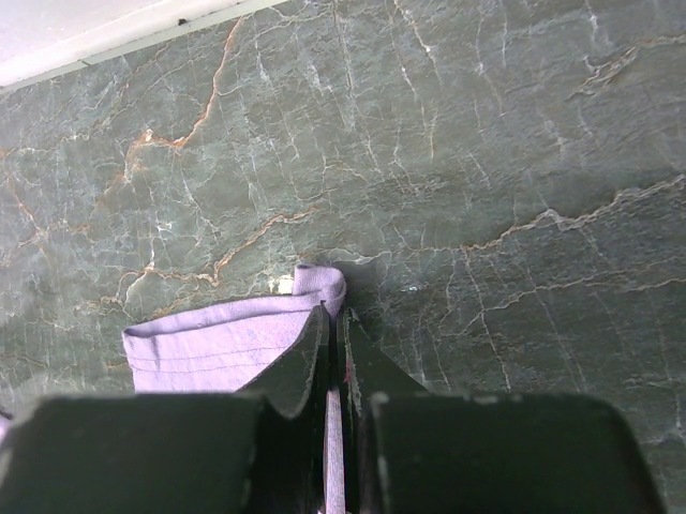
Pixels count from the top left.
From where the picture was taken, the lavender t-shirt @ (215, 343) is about 19 centimetres away.
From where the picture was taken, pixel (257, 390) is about 8 centimetres away.
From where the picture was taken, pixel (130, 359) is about 23 centimetres away.
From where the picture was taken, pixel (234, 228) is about 18 centimetres away.
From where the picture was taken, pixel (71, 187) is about 25 centimetres away.
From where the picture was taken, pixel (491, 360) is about 13 centimetres away.
